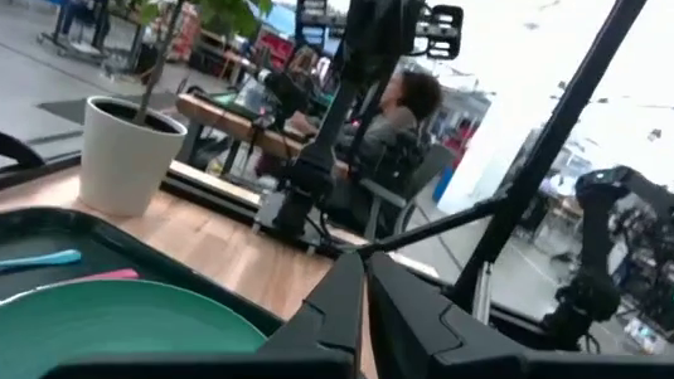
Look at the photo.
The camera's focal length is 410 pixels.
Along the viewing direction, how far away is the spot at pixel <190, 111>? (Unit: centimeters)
Approximately 166.5 centimeters
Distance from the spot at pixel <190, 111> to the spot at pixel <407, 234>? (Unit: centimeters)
Approximately 123.1 centimeters
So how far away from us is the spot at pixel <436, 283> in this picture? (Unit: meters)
Approximately 0.801 meters
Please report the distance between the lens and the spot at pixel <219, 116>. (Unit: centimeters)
Approximately 165.7 centimeters
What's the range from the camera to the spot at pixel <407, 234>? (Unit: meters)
Approximately 0.755 meters
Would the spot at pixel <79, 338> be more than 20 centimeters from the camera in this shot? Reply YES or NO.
YES
